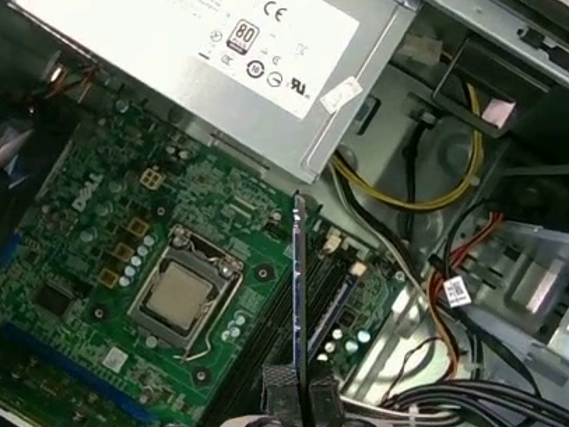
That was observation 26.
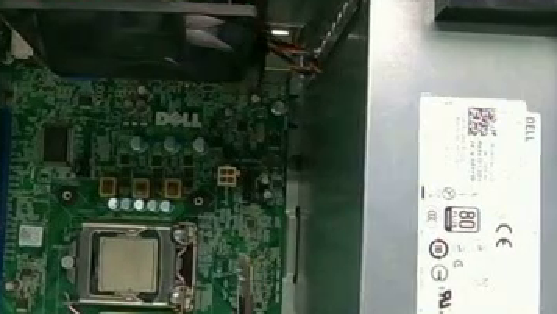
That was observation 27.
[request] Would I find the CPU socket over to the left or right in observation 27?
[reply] left
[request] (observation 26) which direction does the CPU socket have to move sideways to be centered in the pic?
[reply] right
